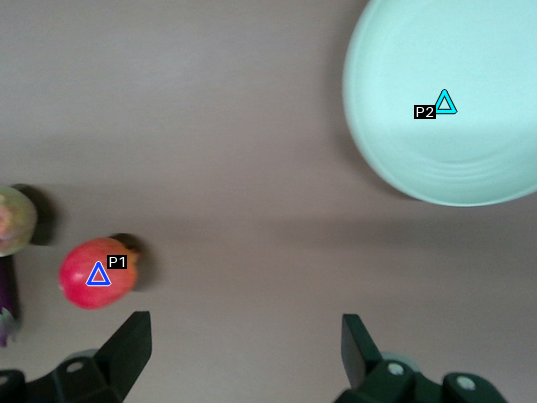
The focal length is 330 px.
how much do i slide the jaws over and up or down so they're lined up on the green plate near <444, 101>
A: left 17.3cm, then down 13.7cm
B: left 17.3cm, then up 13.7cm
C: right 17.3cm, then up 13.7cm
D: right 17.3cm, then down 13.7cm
C
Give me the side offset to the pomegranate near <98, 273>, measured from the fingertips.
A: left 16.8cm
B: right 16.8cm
A
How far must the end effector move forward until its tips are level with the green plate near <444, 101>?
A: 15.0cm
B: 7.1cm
A
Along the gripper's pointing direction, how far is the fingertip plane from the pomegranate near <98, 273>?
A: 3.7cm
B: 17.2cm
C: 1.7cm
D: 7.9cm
B
